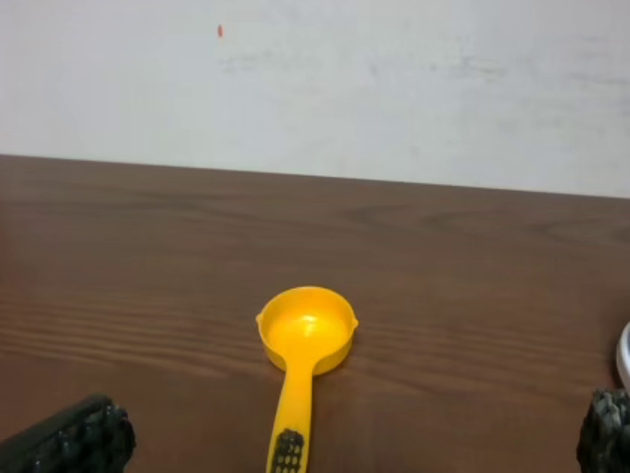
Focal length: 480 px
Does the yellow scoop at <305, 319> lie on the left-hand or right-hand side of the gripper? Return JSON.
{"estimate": "left"}

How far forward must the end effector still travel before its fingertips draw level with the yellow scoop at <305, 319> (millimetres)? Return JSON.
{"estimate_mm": 225}

